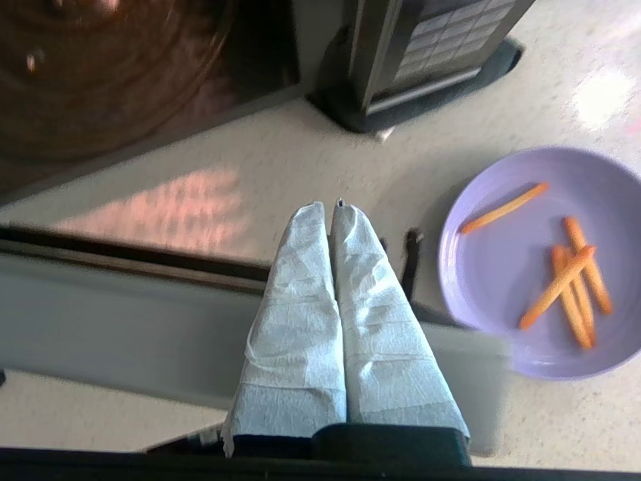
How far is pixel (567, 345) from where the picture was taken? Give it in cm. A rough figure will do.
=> It's about 40 cm away.
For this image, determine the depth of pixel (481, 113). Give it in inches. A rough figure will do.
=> 16 in.
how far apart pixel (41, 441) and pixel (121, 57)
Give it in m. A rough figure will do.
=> Straight line: 0.37 m.
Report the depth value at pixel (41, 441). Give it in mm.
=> Its depth is about 393 mm.
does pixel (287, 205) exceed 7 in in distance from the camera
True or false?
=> true
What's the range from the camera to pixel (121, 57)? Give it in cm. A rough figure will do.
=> Maybe 36 cm.
